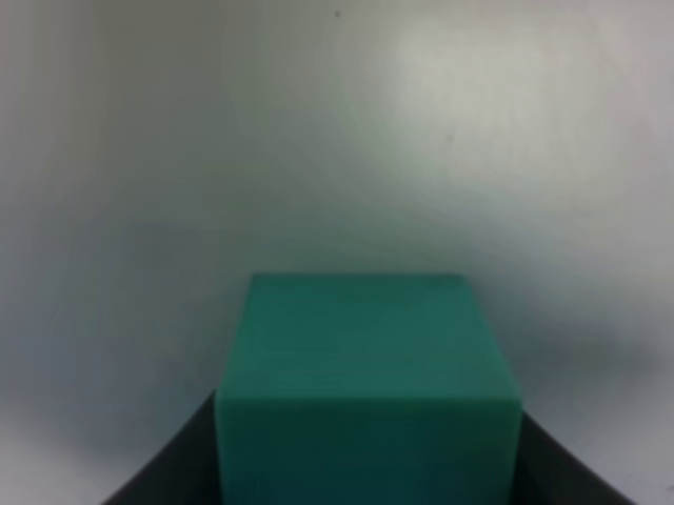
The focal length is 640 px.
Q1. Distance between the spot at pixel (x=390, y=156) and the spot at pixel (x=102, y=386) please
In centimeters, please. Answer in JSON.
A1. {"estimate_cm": 8.0}

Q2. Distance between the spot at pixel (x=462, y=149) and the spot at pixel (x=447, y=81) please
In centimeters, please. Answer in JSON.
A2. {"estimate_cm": 1.3}

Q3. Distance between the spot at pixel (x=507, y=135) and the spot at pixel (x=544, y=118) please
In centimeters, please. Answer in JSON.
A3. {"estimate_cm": 0.7}

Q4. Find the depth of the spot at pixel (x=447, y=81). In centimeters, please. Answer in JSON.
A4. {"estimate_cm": 11.4}

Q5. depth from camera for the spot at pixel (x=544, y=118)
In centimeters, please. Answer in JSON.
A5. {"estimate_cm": 11.6}

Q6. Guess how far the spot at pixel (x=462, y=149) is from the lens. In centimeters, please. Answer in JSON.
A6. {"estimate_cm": 11.8}

